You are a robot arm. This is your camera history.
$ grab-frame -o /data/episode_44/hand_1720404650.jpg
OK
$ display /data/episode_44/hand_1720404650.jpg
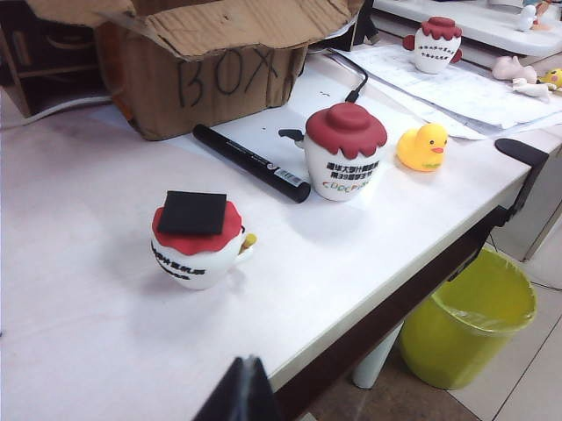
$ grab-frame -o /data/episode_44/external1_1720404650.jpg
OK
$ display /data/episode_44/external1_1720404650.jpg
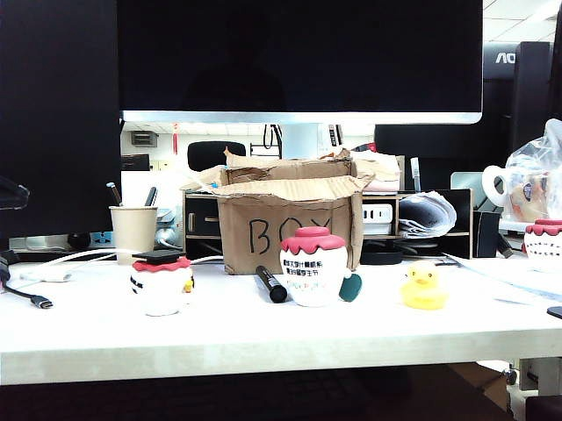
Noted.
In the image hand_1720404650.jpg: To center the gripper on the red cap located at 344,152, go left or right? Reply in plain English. The answer is right.
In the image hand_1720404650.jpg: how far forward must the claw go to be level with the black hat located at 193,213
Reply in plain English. Something like 132 mm.
